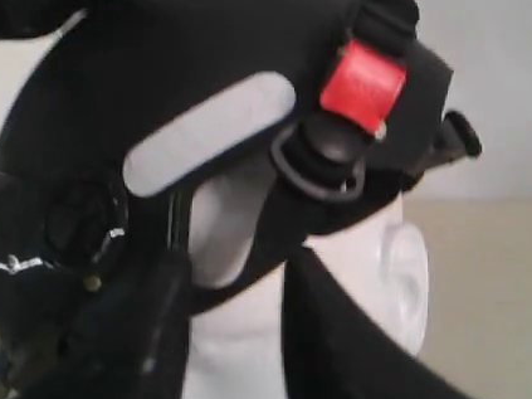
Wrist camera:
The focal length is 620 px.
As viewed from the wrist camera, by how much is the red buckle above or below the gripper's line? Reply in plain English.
Shift 1.2 cm up to line up.
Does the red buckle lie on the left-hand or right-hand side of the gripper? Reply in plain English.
Pretty sure it's right.
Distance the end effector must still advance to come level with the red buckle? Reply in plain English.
Around 8.8 cm to go.
